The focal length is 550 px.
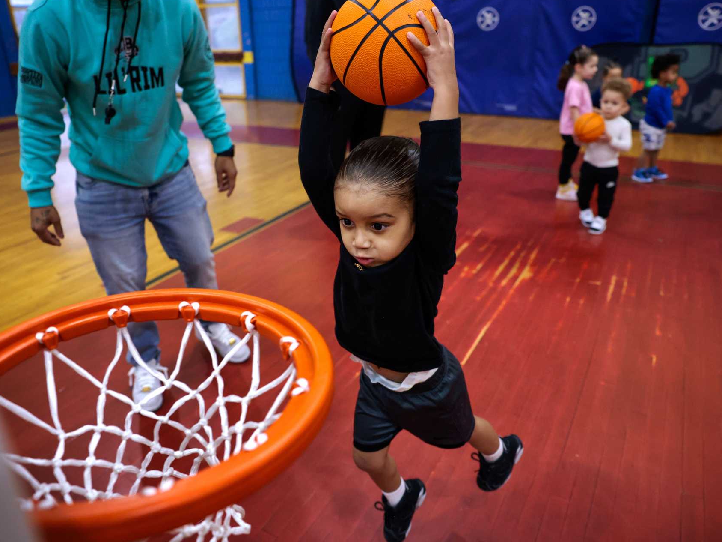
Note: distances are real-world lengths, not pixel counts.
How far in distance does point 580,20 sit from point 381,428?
8904 mm

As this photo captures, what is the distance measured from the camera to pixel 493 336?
2.94 metres

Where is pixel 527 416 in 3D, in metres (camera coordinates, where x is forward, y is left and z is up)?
(2.34, -0.71, -0.62)

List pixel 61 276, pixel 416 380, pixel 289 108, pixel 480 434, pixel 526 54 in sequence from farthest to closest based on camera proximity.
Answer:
pixel 289 108
pixel 526 54
pixel 61 276
pixel 480 434
pixel 416 380

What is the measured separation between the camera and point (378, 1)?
138cm

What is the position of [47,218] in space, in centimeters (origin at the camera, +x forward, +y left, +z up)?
(206, 118, 20)

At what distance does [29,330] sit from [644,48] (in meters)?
8.91

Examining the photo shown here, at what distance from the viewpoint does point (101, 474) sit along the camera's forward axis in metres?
2.03

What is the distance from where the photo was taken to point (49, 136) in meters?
2.05

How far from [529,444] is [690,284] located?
2022 mm

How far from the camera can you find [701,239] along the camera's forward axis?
4.22 metres

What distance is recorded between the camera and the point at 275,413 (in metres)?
1.76

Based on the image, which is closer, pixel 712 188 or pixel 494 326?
pixel 494 326

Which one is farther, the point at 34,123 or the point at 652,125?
the point at 652,125

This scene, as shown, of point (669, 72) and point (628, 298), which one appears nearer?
point (628, 298)

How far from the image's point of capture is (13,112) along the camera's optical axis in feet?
34.5

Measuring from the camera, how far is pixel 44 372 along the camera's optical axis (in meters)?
2.65

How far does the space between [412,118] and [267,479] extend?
8894 millimetres

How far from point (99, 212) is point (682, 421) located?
2.53 meters

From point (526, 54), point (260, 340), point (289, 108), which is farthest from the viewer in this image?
point (289, 108)

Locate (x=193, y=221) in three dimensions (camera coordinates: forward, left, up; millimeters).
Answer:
(2358, 724, 213)

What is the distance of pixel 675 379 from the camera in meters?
2.57

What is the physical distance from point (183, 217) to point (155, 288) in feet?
4.74
